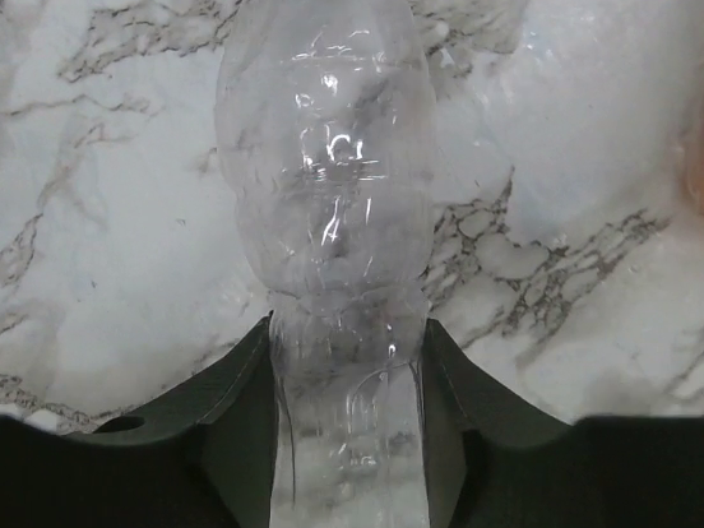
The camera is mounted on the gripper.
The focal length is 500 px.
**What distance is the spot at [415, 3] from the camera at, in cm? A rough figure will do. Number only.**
17

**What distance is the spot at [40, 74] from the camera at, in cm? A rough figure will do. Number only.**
18

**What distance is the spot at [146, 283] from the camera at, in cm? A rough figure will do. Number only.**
19

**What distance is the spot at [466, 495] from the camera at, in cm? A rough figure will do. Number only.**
8

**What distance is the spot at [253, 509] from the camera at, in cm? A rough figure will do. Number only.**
11

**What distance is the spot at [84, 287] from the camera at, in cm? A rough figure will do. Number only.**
20

